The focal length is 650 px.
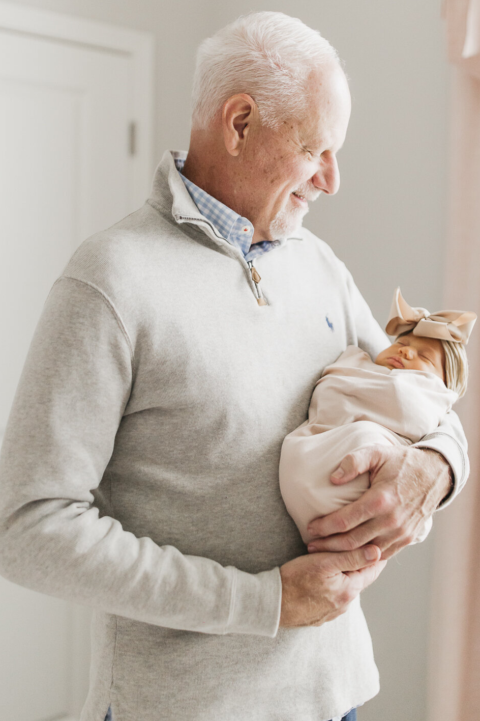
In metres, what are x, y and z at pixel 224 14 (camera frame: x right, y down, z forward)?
(-0.06, -1.31, 2.49)

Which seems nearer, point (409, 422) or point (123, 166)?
point (409, 422)

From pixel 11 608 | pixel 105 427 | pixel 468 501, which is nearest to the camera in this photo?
pixel 105 427

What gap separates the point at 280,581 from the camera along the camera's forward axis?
3.02ft

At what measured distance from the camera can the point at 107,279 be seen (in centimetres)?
91

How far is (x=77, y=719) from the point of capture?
7.41ft

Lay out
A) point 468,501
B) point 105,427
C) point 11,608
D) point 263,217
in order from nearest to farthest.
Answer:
point 105,427
point 263,217
point 468,501
point 11,608

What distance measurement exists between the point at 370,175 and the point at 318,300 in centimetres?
91

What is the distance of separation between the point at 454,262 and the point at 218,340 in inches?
33.5

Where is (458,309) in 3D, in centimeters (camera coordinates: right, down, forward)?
(53, -12, 158)

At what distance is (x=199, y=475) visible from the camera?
3.18 ft

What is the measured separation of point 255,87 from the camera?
1.05m

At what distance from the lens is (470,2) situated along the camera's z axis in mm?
1400

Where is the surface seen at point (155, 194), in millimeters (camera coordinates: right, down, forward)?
(-139, -273, 1077)

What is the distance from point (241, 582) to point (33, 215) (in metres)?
1.60

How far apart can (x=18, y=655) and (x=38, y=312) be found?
1136 mm

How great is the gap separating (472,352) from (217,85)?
0.85 meters

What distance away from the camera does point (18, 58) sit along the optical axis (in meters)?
2.05

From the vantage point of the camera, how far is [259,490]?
0.99 meters

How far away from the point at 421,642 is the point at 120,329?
1.40 metres

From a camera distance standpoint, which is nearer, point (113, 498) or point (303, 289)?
point (113, 498)

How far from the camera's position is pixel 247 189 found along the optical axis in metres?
1.09

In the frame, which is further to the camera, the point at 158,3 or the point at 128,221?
the point at 158,3
